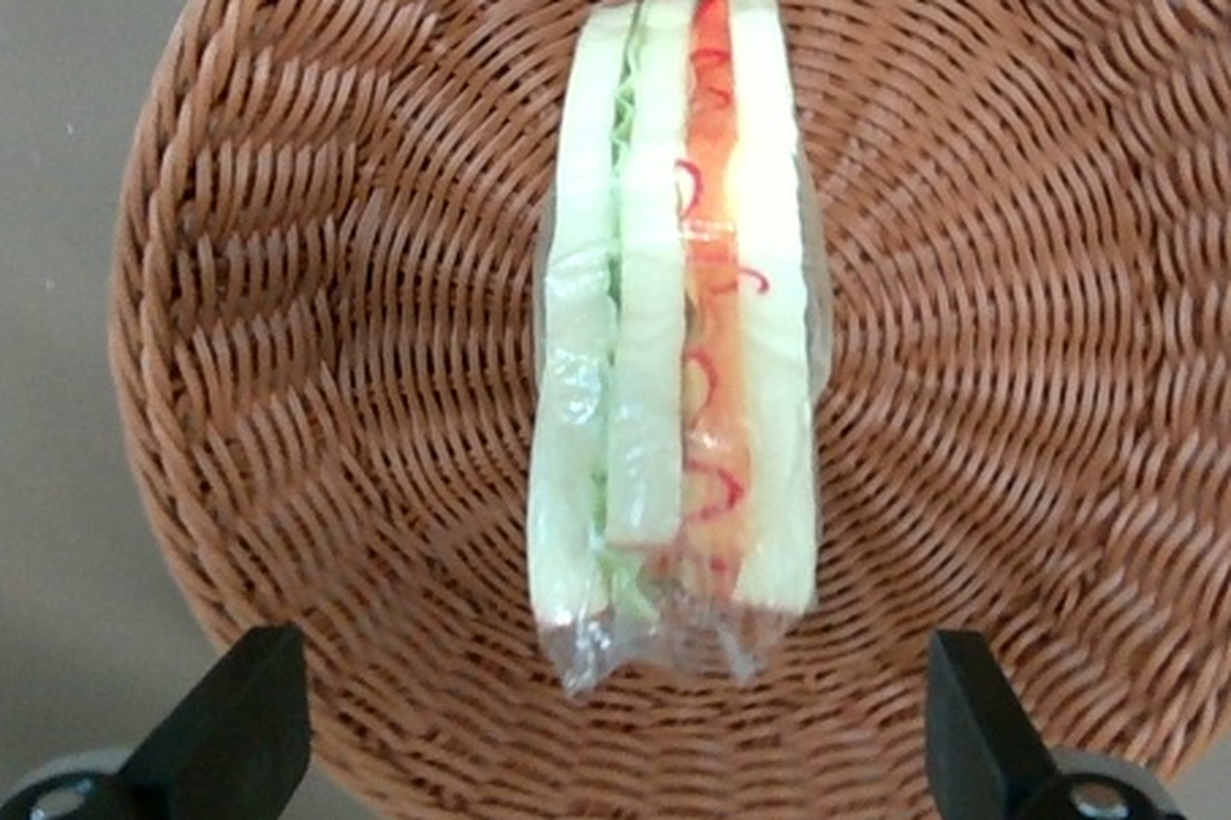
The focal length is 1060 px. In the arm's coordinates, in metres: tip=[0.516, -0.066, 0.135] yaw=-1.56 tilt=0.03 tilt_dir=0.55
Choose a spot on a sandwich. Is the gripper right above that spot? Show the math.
Sandwich: at (672, 338)
Where the gripper would land: (626, 638)
Gap right in the picture ~ 0.006 m
Gap up in the picture ~ 0.043 m
Picture right, in the arm's axes = (cos(yaw), sin(yaw)) = (cos(-1.56), sin(-1.56)) = (0.011, -1.000)
Picture up, in the arm's axes = (-sin(yaw), cos(yaw)) = (1.000, 0.011)
Move = gap right * picture right + gap up * picture up = 0.006 * (0.011, -1.000) + 0.043 * (1.000, 0.011) = (0.043, -0.006) m
Target = tip + move = (0.516, -0.066) + (0.043, -0.006) = (0.559, -0.072) m
Length of the move = sqrt(0.043**2 + (-0.006)**2) = 0.043 m
Lined up (within 0.02 m)? 0.043 >= 0.02, so no
